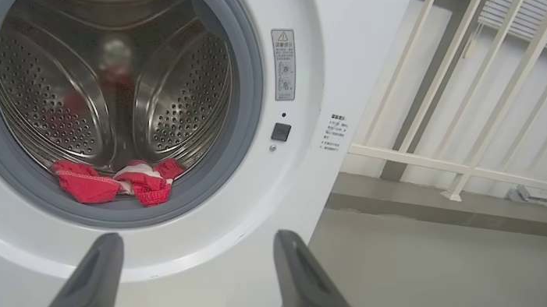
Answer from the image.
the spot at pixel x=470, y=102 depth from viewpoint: 167.5 cm
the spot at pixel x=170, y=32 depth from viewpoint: 71.4 cm
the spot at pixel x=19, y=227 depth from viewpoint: 42.0 cm
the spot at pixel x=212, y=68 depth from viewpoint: 74.9 cm
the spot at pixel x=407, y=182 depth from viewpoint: 187.8 cm
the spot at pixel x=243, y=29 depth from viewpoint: 44.0 cm
